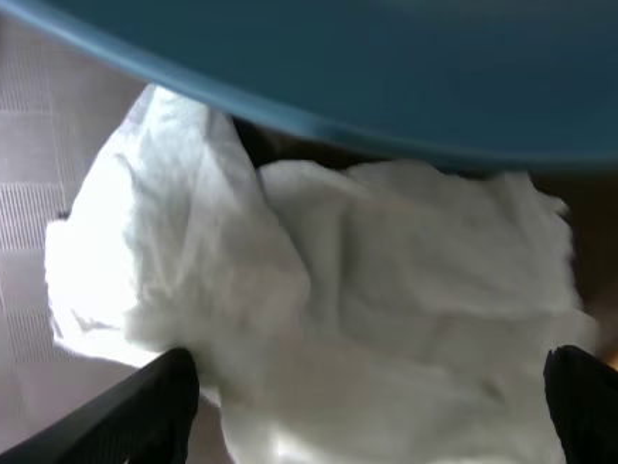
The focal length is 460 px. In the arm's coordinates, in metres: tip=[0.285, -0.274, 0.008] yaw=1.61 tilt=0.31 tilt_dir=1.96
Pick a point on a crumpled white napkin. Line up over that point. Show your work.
Crumpled white napkin: at (341, 282)
Going straight down, the gripper lands at: (367, 369)
Gap right in the picture ≈ -0.003 m
Gap up in the picture ≈ 0.018 m
Picture right, in the arm's axes = (cos(yaw), sin(yaw)) = (cos(1.61), sin(1.61)) = (-0.039, 0.999)
Picture up, in the arm's axes = (-sin(yaw), cos(yaw)) = (-0.999, -0.039)
Move = gap right * picture right + gap up * picture up = -0.003 * (-0.039, 0.999) + 0.018 * (-0.999, -0.039) = (-0.018, -0.004) m
Target = tip + move = (0.285, -0.274) + (-0.018, -0.004) = (0.267, -0.278) m
Length of the move = sqrt((-0.018)^2 + (-0.004)^2) = 0.018 m
Already lined up (within 0.02 m)? 0.018 < 0.02, so yes
